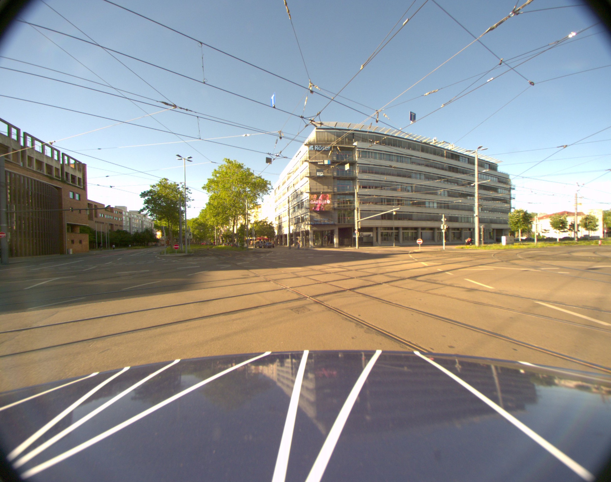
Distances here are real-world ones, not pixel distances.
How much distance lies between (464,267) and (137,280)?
1803cm

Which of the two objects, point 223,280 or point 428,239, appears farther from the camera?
point 428,239

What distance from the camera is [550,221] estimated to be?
39.4 meters

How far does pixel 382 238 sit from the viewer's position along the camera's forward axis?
157ft

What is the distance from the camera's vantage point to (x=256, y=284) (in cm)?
856

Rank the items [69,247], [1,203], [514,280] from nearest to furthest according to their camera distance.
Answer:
1. [514,280]
2. [1,203]
3. [69,247]

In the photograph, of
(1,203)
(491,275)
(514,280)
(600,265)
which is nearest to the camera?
(514,280)

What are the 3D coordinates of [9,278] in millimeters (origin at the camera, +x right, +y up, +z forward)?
(-16023, -1898, 11577)

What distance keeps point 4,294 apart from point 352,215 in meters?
45.3

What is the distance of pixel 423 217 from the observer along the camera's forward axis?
50.6 meters

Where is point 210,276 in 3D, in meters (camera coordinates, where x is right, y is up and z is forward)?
(-4.74, -1.65, 10.61)

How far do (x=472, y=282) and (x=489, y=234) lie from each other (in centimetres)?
6364

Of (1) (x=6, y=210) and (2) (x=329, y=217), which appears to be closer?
(1) (x=6, y=210)

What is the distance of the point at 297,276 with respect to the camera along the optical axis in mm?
10161

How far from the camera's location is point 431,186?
51.6 metres

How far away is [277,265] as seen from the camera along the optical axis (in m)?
15.2

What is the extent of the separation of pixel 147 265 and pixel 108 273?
12.4 feet

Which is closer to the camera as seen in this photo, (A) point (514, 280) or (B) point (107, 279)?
(A) point (514, 280)

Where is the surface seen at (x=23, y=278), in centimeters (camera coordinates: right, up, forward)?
(-1513, -189, 1148)

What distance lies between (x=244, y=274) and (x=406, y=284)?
772cm

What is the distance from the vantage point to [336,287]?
27.1ft

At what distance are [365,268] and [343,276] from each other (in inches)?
135

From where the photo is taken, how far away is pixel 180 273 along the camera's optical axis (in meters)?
12.2
